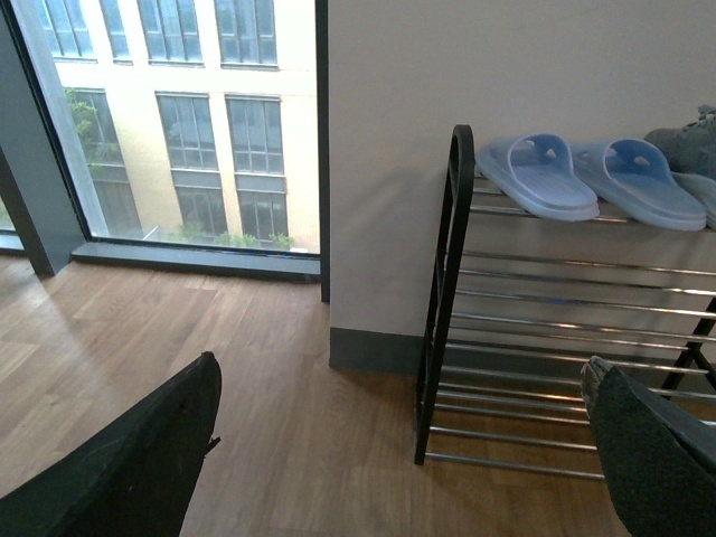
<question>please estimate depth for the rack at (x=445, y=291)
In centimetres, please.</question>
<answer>Around 56.3 centimetres</answer>
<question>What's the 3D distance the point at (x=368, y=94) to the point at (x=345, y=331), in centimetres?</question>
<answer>Around 45.1 centimetres</answer>
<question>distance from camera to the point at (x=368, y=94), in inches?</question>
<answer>Around 24.5 inches</answer>
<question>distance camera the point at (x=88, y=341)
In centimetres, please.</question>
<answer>Around 102.8 centimetres</answer>
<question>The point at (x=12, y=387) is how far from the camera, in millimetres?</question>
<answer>Around 915 millimetres</answer>
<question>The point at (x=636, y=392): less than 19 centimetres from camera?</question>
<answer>Yes</answer>
